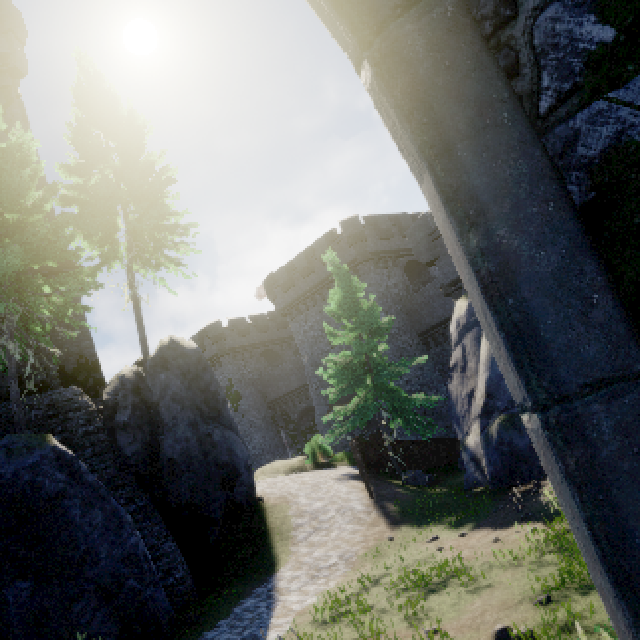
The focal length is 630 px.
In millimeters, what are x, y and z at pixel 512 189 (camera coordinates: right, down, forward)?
(634, -438, 2211)

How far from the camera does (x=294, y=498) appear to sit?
24631 mm

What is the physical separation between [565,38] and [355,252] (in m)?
42.9

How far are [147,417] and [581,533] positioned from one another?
20412mm

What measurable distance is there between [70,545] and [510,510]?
11751 millimetres

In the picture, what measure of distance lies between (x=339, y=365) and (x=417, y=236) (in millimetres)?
7193

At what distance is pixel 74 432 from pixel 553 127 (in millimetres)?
21191

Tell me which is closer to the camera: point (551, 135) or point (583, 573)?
point (551, 135)

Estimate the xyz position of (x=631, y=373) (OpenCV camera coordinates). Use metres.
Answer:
(0.96, 0.17, 2.08)

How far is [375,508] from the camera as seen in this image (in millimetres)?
21505

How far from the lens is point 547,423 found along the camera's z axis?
2161 mm

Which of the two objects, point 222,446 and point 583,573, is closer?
point 583,573

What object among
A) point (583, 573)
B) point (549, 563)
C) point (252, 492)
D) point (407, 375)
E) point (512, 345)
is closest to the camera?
point (512, 345)

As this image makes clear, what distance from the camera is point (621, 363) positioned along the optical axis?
2.09 metres

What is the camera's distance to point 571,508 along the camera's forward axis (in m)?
2.20

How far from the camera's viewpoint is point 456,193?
7.52ft

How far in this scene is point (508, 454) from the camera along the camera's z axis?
2183cm

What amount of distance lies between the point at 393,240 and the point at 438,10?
45497 millimetres

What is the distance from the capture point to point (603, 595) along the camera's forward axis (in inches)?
87.8

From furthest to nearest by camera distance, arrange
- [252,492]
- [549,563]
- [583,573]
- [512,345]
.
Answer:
[252,492] > [549,563] > [583,573] > [512,345]

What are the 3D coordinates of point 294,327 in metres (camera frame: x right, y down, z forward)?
(-2.28, 0.68, 51.47)

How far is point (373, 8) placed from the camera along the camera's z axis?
2321mm
